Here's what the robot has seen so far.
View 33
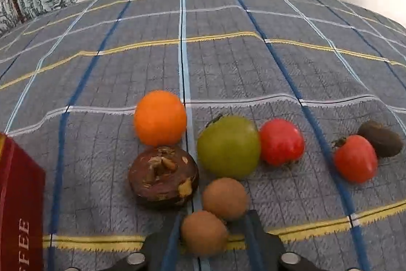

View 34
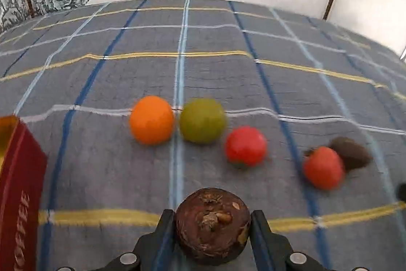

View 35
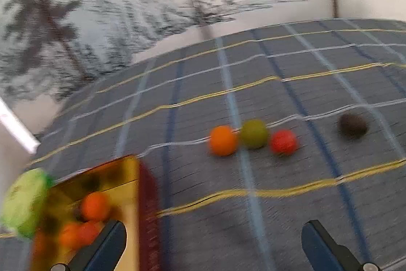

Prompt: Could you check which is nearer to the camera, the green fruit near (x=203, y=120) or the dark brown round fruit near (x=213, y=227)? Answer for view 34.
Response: the dark brown round fruit

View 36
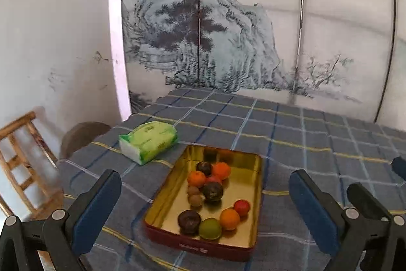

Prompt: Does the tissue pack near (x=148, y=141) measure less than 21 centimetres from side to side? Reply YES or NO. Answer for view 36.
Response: YES

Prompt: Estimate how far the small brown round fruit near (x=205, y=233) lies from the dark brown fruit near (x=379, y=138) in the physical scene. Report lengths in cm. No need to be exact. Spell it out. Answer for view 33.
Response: fifteen centimetres

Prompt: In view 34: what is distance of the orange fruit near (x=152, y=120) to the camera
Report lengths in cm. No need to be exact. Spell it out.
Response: sixteen centimetres

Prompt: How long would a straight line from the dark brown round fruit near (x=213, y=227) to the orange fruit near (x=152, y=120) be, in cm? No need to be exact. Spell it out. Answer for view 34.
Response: ten centimetres

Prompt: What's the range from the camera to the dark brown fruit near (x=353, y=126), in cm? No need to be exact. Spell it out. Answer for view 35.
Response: twenty-three centimetres

